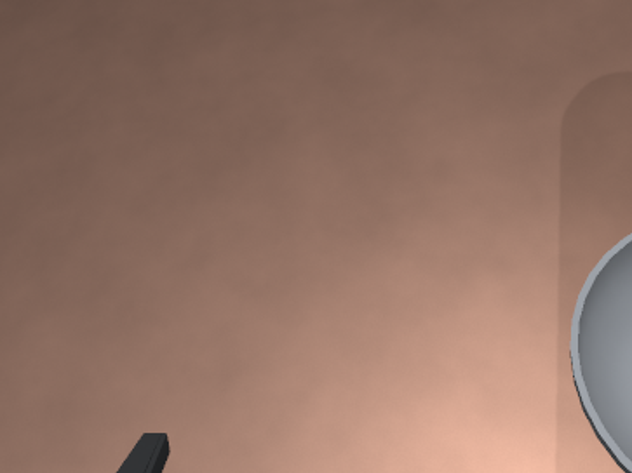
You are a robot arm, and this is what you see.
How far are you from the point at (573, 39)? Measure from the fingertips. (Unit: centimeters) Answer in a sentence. The point at (573, 39) lies roughly 36.8 cm from the fingertips.
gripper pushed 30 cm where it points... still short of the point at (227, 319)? No.
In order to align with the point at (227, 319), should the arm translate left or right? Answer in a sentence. To reach the point at (227, 319), the hand has to go left.
